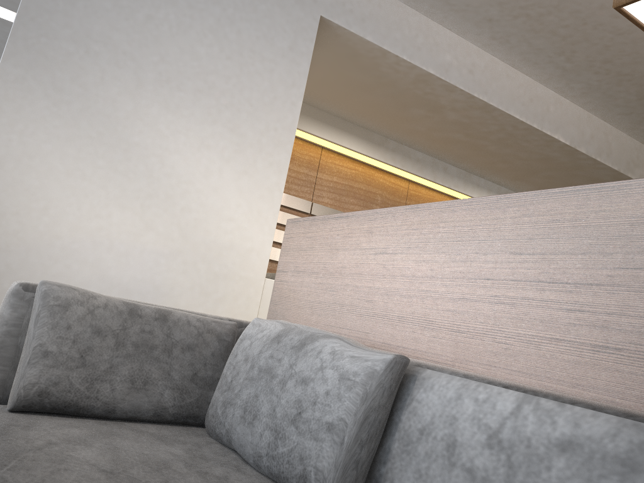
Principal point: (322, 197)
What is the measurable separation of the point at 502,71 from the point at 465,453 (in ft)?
10.1

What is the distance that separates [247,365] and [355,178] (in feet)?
10.5

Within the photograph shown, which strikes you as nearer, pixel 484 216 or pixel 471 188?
pixel 484 216

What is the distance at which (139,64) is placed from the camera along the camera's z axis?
234 cm

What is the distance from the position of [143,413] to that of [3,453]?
0.42m

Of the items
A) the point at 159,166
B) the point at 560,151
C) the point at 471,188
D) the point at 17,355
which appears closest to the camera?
the point at 17,355

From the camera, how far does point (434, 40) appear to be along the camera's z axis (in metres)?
3.27

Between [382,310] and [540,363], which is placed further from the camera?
[382,310]

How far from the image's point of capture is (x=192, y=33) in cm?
248

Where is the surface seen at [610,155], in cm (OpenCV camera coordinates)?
(215, -31, 415)

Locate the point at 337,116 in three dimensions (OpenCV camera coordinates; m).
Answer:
(0.12, -0.61, 4.19)

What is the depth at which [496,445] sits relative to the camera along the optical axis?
2.81ft

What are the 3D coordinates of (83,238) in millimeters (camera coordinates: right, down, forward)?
(-928, 159, 2161)

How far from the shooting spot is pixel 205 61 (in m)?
2.50

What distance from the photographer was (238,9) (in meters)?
2.61

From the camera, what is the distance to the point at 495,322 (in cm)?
114

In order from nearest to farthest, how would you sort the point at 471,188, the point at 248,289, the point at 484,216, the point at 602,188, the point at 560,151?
the point at 602,188
the point at 484,216
the point at 248,289
the point at 560,151
the point at 471,188

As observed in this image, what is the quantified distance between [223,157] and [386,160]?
2144mm

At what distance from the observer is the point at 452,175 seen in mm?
4788

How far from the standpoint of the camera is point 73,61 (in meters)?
2.20

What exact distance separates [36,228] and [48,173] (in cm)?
21

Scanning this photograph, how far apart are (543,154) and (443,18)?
4.89ft

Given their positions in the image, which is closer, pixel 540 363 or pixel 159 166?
pixel 540 363
